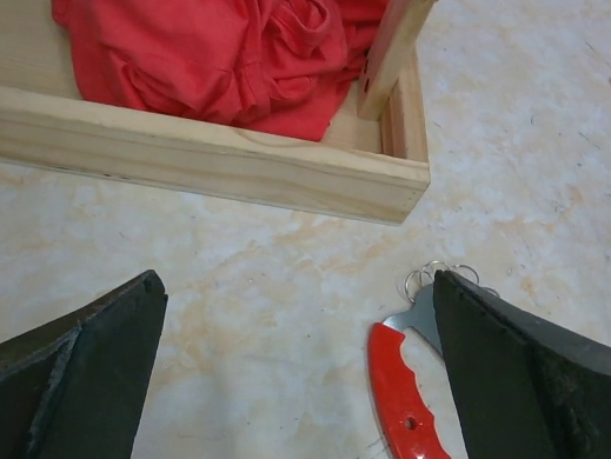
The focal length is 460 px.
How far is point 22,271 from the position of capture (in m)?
0.256

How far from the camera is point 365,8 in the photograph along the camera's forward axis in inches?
13.80

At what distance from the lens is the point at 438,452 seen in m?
0.248

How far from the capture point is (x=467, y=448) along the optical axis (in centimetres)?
12.1

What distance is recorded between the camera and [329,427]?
0.247 meters

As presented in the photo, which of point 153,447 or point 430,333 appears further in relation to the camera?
point 430,333

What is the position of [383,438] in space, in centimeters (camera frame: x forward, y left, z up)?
(25.0, -4.2, -11.3)

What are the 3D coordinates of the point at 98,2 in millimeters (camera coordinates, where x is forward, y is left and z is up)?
(275, 127, 139)

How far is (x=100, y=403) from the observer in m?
0.101

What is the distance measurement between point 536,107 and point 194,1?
326mm

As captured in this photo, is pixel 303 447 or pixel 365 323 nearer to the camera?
pixel 303 447

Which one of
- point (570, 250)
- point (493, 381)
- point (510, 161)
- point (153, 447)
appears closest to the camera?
point (493, 381)

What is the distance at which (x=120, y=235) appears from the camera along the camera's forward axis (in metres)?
0.279

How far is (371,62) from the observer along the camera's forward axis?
1.133ft

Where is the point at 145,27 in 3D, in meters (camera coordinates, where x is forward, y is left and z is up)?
(0.273, 0.097, 0.122)

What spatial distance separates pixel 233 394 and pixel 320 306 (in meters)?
0.073

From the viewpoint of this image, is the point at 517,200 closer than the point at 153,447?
No

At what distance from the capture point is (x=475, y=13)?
0.500m

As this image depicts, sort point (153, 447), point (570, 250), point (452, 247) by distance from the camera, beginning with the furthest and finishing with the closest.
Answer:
1. point (570, 250)
2. point (452, 247)
3. point (153, 447)

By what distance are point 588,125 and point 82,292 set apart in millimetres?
452

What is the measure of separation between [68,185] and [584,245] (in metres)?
0.373

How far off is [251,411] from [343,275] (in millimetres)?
100

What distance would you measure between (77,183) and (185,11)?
12.8 centimetres
